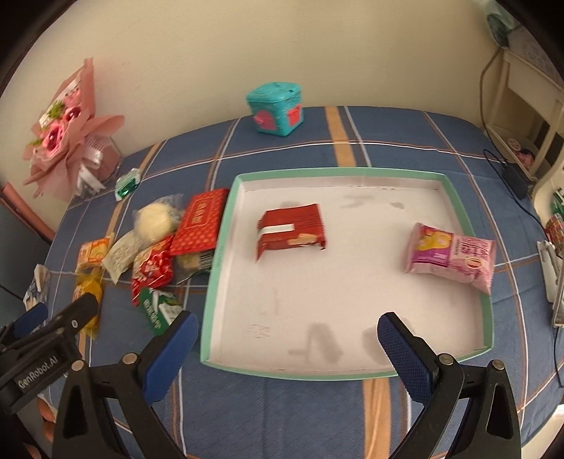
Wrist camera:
depth of the point at (334, 229): 0.244 meters
depth of the pink packet seen at (451, 254): 0.168 meters
depth of the red box seen at (200, 222): 0.244 meters
depth of the teal toy box seen at (277, 107): 0.297 meters
depth of the red packet seen at (290, 231): 0.222 meters
depth of the point at (283, 371): 0.178 meters
the point at (415, 272) camera depth: 0.196 meters
closer to camera (the point at (259, 163) vs the point at (356, 333)): the point at (356, 333)
